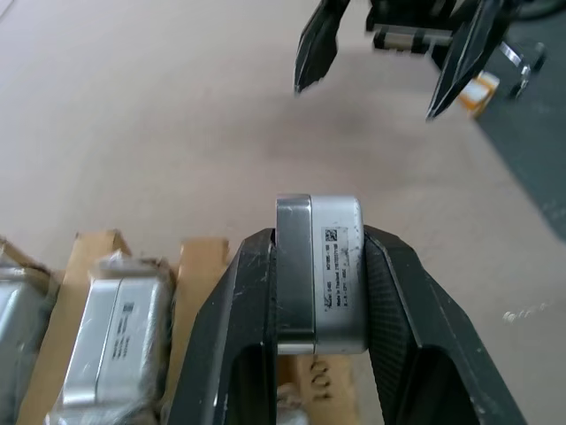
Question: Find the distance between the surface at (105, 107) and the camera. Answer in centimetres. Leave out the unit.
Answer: 24.2

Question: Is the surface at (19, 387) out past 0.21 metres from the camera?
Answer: Nope

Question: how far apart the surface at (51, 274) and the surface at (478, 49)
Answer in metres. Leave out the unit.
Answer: 0.210

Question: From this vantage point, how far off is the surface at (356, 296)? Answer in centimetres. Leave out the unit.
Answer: 8.1

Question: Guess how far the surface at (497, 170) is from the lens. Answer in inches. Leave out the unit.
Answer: 8.7

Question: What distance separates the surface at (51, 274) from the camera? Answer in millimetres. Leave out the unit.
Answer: 132

